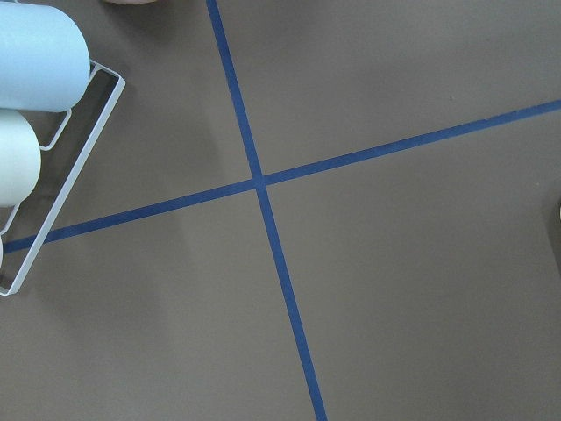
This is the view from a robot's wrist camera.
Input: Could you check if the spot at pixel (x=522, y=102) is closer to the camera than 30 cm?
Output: no
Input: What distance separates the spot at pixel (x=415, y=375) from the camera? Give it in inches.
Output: roughly 16 in
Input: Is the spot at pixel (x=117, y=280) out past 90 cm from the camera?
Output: no
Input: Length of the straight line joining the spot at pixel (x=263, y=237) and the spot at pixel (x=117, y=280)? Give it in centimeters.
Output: roughly 14 cm
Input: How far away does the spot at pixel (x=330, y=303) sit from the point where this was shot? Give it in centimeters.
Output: roughly 39 cm
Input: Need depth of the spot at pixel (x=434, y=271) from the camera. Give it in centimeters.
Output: roughly 40 cm
